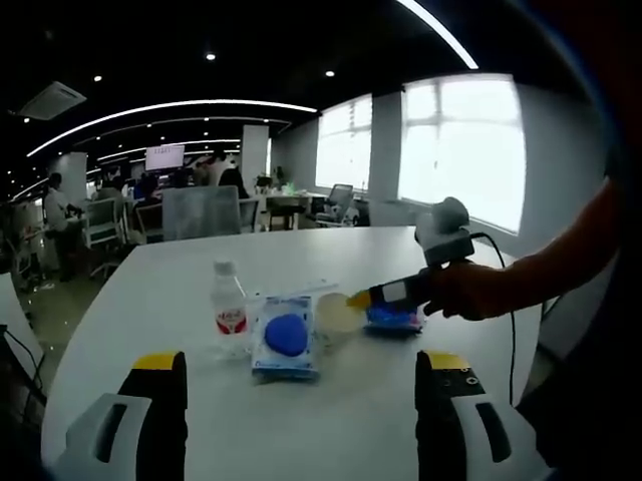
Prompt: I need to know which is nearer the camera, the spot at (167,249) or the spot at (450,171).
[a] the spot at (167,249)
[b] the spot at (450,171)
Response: a

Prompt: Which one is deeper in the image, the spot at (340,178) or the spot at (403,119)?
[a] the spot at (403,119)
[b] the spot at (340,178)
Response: b

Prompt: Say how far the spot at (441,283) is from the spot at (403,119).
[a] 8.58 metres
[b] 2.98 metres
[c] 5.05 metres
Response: b

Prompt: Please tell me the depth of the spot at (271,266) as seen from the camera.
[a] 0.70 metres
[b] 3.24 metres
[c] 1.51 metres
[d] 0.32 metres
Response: a

